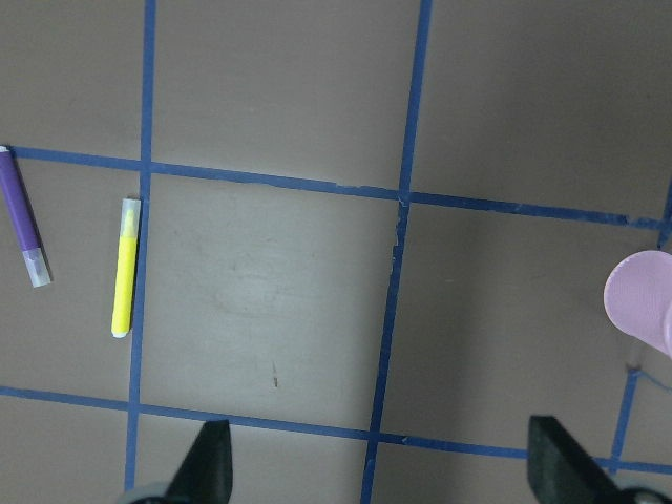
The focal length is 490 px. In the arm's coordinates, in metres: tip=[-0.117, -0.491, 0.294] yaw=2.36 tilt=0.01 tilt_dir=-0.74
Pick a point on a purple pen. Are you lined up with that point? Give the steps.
Purple pen: at (15, 198)
Going straight down, the gripper lands at: (359, 277)
Offset right in the picture: about -0.317 m
Offset up in the picture: about 0.081 m
Picture right, in the arm's axes = (cos(yaw), sin(yaw)) = (cos(2.36), sin(2.36)) = (-0.710, 0.704)
Picture up, in the arm's axes = (-sin(yaw), cos(yaw)) = (-0.704, -0.710)
Move = offset right * picture right + offset up * picture up = -0.317 * (-0.710, 0.704) + 0.081 * (-0.704, -0.710) = (0.168, -0.281) m
Target = tip + move = (-0.117, -0.491) + (0.168, -0.281) = (0.051, -0.772) m
Distance to move = sqrt(0.168^2 + (-0.281)^2) = 0.327 m
Lined up (within 0.02 m)? 0.327 >= 0.02, so no
